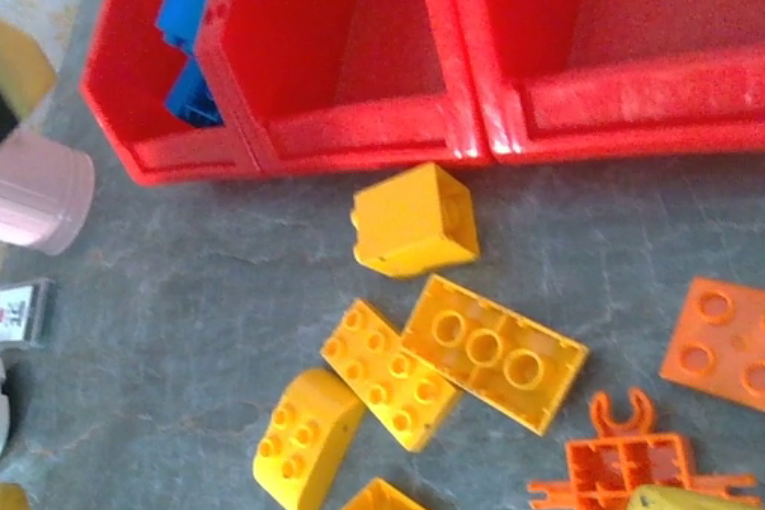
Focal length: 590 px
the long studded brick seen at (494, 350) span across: 3.2 cm
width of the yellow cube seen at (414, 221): 4.9 cm
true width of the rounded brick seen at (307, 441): 3.6 cm
